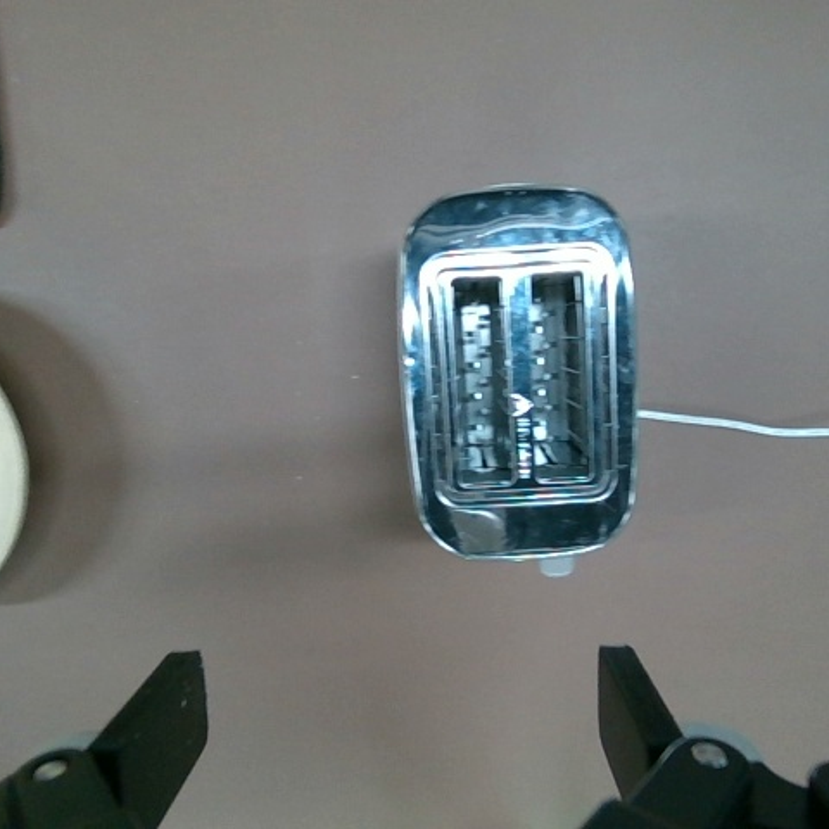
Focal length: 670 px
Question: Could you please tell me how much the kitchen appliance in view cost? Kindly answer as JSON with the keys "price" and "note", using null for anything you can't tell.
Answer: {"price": null, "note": "The price can't be determined from the photo."}

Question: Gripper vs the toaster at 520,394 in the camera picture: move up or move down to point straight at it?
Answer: up

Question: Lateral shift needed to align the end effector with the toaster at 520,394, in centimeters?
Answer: right 6.3 centimeters

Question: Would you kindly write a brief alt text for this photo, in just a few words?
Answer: Shiny two-slot toaster seen from above

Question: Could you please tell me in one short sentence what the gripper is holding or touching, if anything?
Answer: The gripper isn't holding or touching anything.

